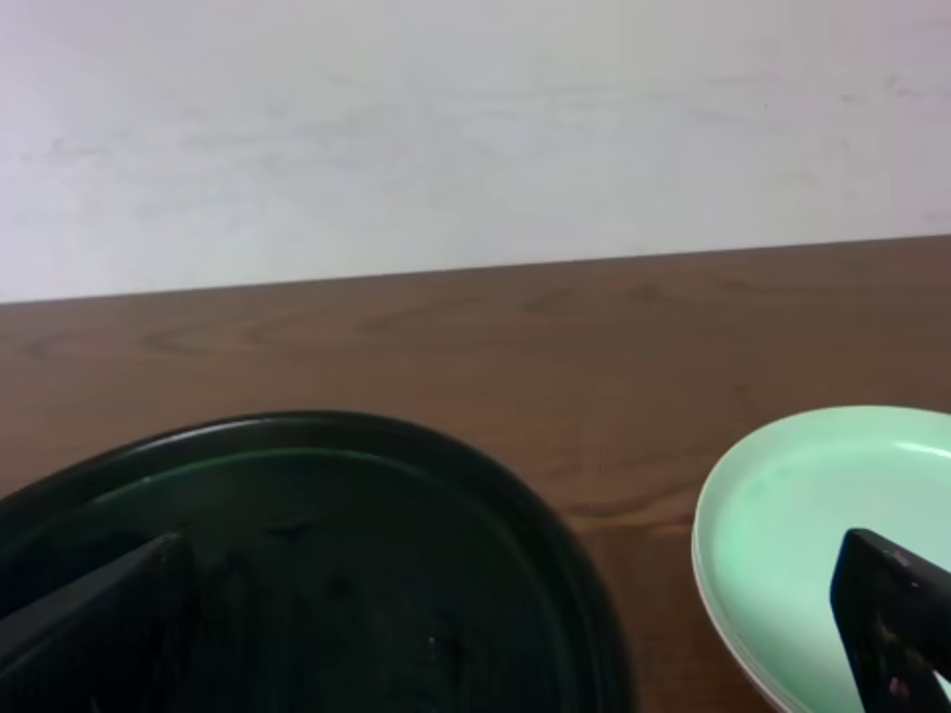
is the plates at <906, 494> left of the jaws
Answer:
No
Along the gripper's pointing direction, how far is the fingertip plane from the plates at <906, 494>, in inches?
Answer:
7.2
